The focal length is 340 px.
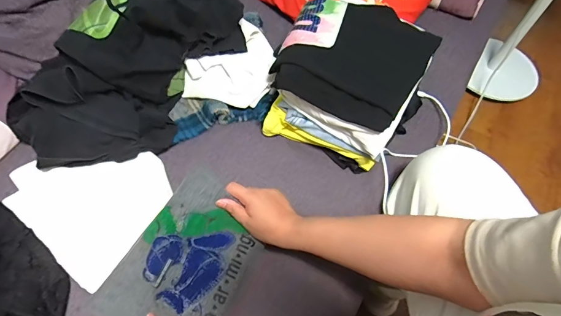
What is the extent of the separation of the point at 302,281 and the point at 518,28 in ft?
4.404

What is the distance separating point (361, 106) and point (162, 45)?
37.4 centimetres

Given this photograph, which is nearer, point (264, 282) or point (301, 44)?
point (264, 282)

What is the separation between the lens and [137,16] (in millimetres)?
589

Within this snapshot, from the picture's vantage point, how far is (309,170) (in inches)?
25.44

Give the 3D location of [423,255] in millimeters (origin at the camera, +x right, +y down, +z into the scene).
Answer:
(165, 112, 390)

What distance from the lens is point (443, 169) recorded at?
500 millimetres

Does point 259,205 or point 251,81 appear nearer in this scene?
point 259,205

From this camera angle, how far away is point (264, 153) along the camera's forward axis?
660mm

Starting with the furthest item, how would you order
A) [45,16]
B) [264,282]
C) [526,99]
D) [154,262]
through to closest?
[526,99] → [45,16] → [264,282] → [154,262]

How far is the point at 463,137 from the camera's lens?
1.158 metres

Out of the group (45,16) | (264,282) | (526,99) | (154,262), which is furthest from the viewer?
(526,99)

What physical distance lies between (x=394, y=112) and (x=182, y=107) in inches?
16.30

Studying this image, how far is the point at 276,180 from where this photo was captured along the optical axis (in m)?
0.626

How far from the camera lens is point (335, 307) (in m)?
0.539

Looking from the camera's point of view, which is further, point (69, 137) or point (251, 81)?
point (251, 81)

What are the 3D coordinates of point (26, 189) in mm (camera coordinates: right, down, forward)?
(-411, 51, 565)

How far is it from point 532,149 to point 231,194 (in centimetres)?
109.7

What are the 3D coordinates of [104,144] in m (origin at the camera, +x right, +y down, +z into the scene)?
(-0.299, -0.023, 0.592)

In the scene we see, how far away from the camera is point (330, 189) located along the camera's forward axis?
0.623 metres

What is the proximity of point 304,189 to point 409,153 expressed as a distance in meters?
0.224

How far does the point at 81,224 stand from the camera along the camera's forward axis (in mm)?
559

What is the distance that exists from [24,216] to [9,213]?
0.063ft
